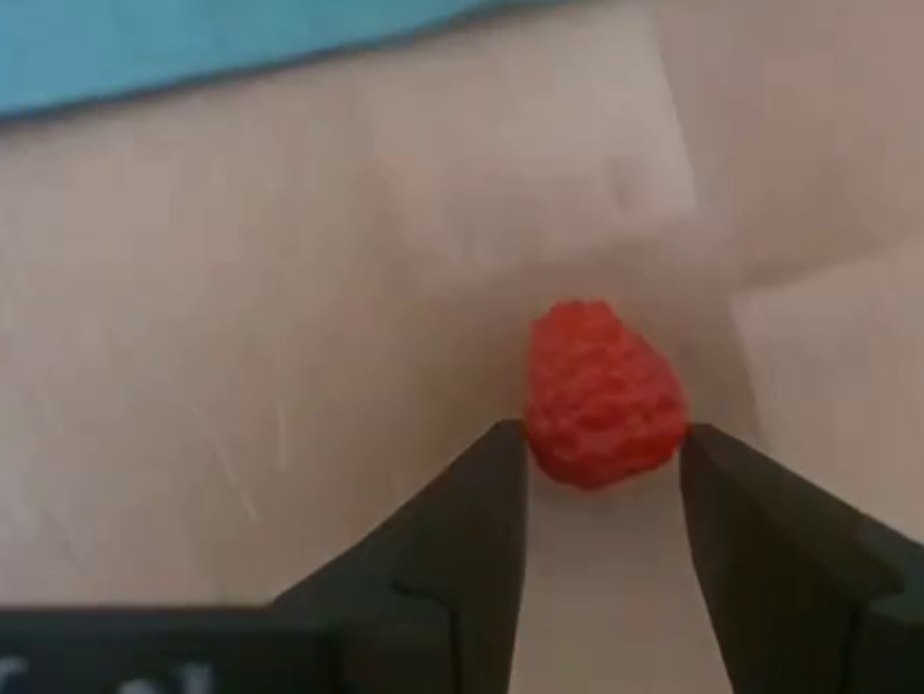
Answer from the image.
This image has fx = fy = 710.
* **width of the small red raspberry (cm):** 2.4
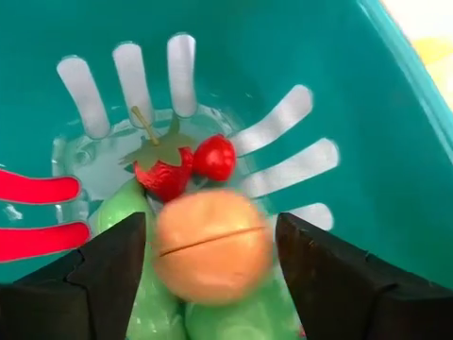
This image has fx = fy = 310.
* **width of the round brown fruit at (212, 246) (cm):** 4.2
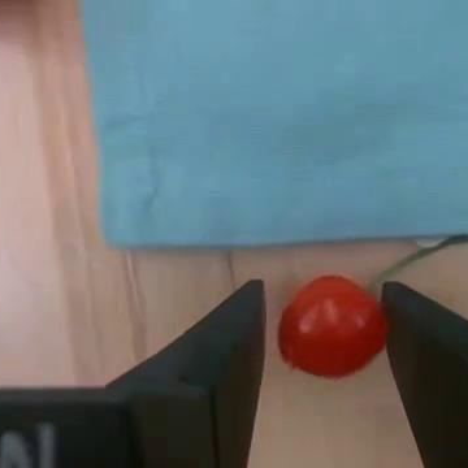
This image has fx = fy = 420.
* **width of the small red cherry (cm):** 2.4
